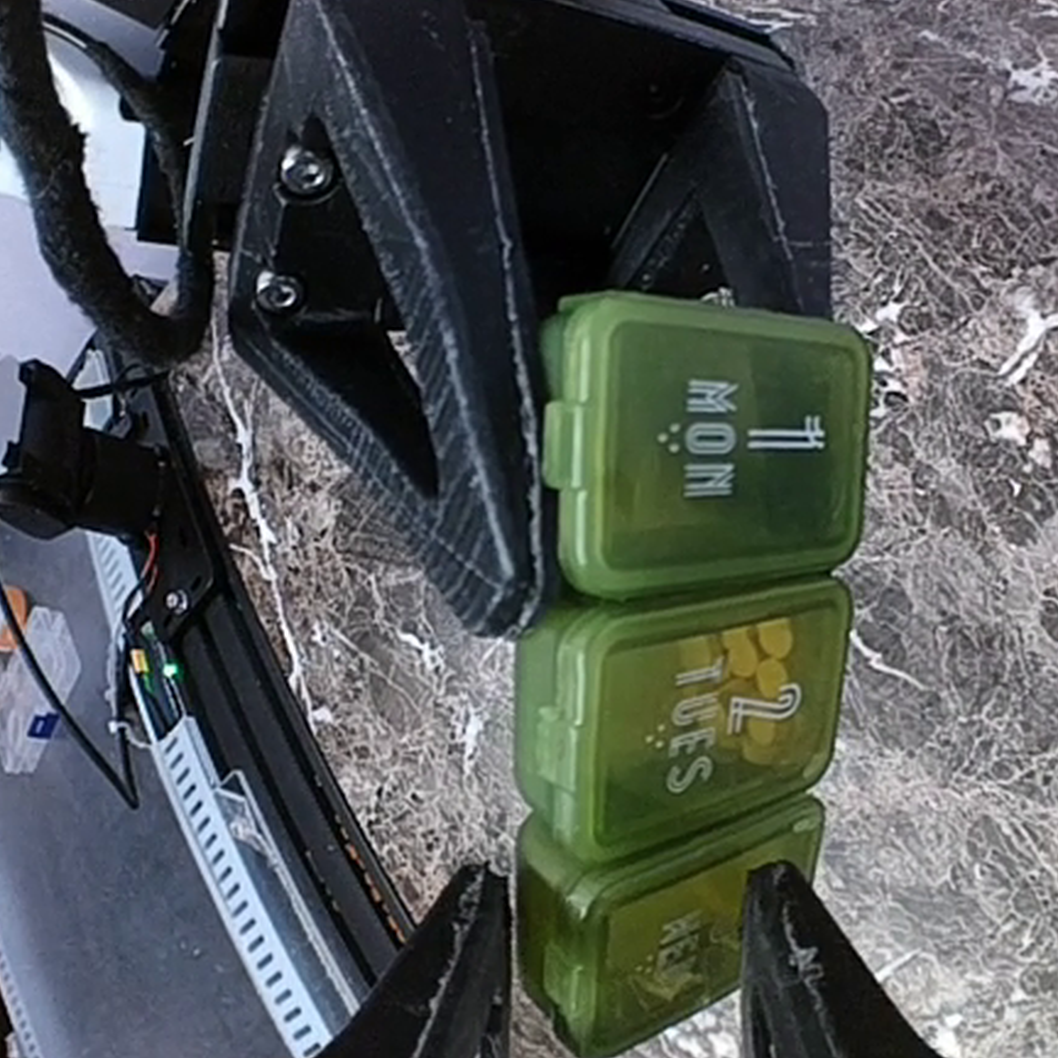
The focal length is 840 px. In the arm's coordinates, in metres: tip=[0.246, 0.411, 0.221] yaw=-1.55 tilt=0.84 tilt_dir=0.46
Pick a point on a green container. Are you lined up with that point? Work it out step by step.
Green container: at (630, 949)
Where the gripper would land if lowered vertically: (624, 900)
Gap right in the image ≈ 0.005 m
Gap up in the image ≈ -0.004 m
Image right, in the arm's axes = (cos(yaw), sin(yaw)) = (cos(-1.55), sin(-1.55)) = (0.021, -1.000)
Image up, in the arm's axes = (-sin(yaw), cos(yaw)) = (1.000, 0.021)
Move = gap right * image right + gap up * image up = 0.005 * (0.021, -1.000) + (-0.004) * (1.000, 0.021) = (-0.004, -0.005) m
Goal = tip + move = (0.246, 0.411) + (-0.004, -0.005) = (0.242, 0.406) m
Length of the move = sqrt((-0.004)^2 + (-0.005)^2) = 0.006 m
Lined up (within 0.02 m)? 0.006 < 0.02, so yes
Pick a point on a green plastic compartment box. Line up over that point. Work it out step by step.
Green plastic compartment box: at (706, 424)
Where the gripper would land if lowered vertically: (624, 900)
Gap right in the image ≈ 0.020 m
Gap up in the image ≈ 0.051 m
Image right, in the arm's axes = (cos(yaw), sin(yaw)) = (cos(-1.55), sin(-1.55)) = (0.021, -1.000)
Image up, in the arm's axes = (-sin(yaw), cos(yaw)) = (1.000, 0.021)
Move = gap right * image right + gap up * image up = 0.020 * (0.021, -1.000) + 0.051 * (1.000, 0.021) = (0.051, -0.019) m
Goal = tip + move = (0.246, 0.411) + (0.051, -0.019) = (0.297, 0.392) m
Length of the move = sqrt(0.051^2 + (-0.019)^2) = 0.054 m
Lined up already (within 0.02 m)? 0.054 >= 0.02, so no
